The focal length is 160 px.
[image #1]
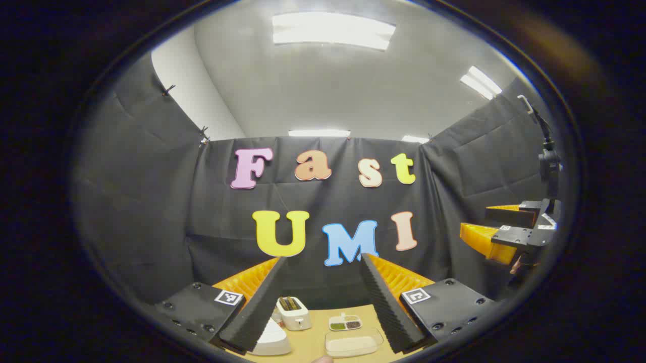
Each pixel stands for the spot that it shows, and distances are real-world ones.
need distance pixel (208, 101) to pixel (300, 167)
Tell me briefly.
It comes to 206.1 cm.
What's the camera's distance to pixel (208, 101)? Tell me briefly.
It's 164.9 cm away.
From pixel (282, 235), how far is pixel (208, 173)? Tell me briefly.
Around 84.2 cm, point to point.
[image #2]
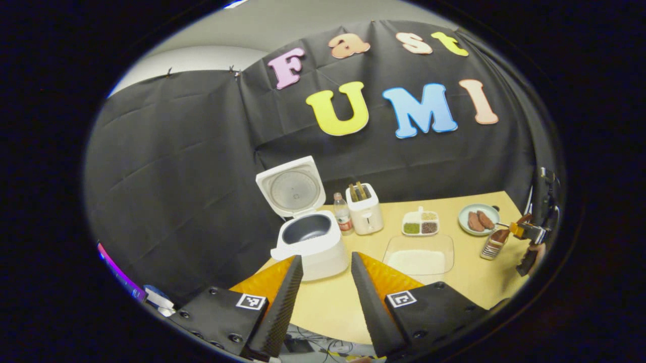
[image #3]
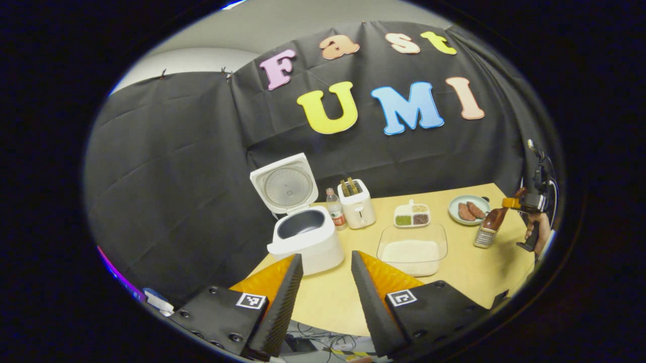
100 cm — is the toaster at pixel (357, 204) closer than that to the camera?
Yes
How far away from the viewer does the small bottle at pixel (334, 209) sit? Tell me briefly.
About 77.6 cm.
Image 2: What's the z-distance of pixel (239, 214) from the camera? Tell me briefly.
Pixel (239, 214) sits about 100.8 cm away.
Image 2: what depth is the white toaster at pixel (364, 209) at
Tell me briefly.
67.5 cm or so.
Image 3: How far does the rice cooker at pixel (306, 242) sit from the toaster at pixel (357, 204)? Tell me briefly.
31.9 cm
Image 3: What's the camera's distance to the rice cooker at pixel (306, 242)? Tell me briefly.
49.7 cm from the camera.
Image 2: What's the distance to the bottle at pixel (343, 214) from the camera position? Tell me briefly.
Close to 74.3 cm.
